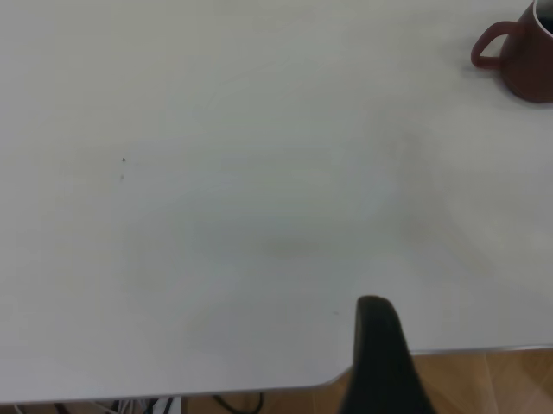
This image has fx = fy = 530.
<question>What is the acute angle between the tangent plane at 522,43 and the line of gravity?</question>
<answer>0°</answer>
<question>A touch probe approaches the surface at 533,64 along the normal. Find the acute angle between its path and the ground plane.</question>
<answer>3°</answer>
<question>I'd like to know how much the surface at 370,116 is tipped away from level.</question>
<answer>0°</answer>
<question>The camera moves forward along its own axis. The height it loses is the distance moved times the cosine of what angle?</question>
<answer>26°</answer>
